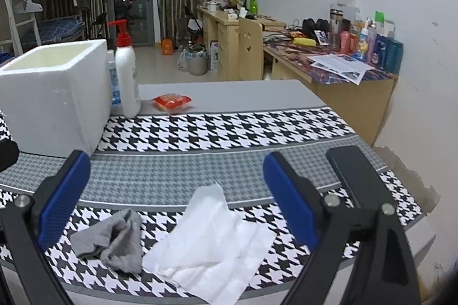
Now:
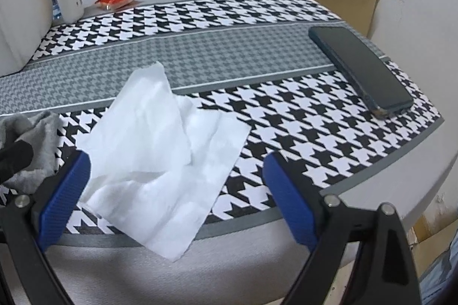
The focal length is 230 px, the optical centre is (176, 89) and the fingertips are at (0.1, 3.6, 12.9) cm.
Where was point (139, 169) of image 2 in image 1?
[206, 260]
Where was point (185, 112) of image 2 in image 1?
[236, 224]
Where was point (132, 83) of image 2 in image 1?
[200, 199]
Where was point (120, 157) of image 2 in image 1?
[194, 252]
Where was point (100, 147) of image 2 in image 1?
[181, 245]
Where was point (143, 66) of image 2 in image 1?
[203, 182]
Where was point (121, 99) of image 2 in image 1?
[192, 211]
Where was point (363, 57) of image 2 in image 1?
[364, 175]
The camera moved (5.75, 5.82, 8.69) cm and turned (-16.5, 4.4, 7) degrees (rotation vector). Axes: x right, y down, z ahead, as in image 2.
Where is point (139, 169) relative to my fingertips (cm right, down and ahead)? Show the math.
In image 1: (206, 260)
Lens distortion: too large to triangulate
Depth by eye ≈ 13.8 cm
Right of the camera ≈ -2.3 cm
Down from the camera ≈ 5.1 cm
Offset = (right, down, depth) - fingertips = (-2.3, 5.1, 13.8) - (0.1, 3.6, 12.9) = (-2.4, 1.5, 0.9) cm
Would closing now pinch that exact spot? maybe
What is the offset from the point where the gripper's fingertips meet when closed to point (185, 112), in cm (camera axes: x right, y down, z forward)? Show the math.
In image 1: (236, 224)
Lens distortion: too large to triangulate
Depth by eye ≈ 18.0 cm
Right of the camera = (x - centre x) × depth / focal length = (185 - 176) × 18.0 / 230 = 0.7 cm
Down from the camera = (y - centre y) × depth / focal length = (112 - 89) × 18.0 / 230 = 1.8 cm
Offset = (right, down, depth) - fingertips = (0.7, 1.8, 18.0) - (0.1, 3.6, 12.9) = (0.6, -1.8, 5.1) cm
Would closing now pinch that exact spot? no
